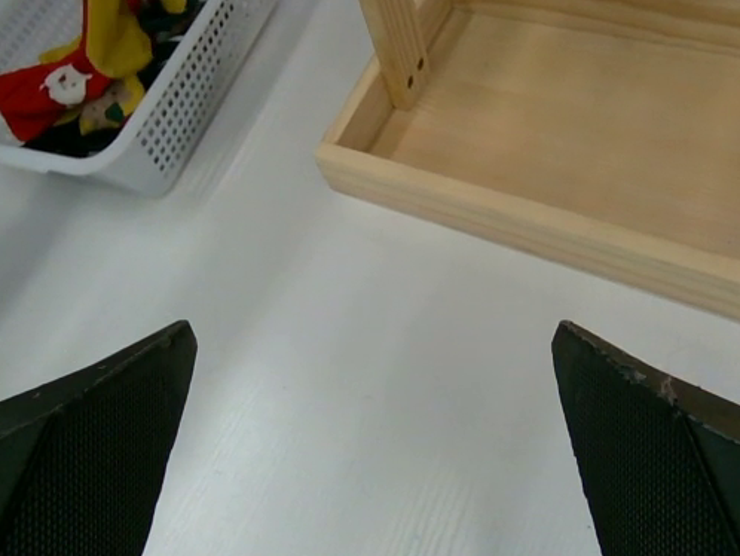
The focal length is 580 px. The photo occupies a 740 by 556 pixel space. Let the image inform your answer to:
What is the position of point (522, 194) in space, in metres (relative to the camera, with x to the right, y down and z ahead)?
(0.118, -0.065, 0.447)

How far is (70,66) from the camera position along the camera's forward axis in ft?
1.796

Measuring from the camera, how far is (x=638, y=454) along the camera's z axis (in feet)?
0.334

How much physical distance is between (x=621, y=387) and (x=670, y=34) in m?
0.459

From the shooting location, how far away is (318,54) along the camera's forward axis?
579 millimetres

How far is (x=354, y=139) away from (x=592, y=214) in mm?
197

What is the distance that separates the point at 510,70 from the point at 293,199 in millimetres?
222

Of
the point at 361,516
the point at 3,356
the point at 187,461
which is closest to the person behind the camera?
the point at 361,516

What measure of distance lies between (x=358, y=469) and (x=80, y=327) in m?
0.282

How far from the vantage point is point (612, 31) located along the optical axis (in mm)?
484

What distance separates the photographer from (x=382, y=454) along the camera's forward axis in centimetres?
39.6

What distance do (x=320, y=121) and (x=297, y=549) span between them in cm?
35.7

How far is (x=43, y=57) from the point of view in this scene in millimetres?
605

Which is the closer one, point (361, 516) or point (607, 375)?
point (607, 375)

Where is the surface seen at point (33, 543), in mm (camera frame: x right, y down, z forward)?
(-48, 37, 85)

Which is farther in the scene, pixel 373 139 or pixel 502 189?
pixel 373 139

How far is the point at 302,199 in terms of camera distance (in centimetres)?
50.6

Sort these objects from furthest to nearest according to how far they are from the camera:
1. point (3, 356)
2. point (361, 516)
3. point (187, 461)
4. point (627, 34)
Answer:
point (3, 356), point (627, 34), point (187, 461), point (361, 516)

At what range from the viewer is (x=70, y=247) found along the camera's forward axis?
1.822ft

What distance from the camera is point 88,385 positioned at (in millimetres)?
103

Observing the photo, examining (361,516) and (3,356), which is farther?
(3,356)

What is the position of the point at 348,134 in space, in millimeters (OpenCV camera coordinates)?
(-17, -116, 467)

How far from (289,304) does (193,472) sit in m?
0.140
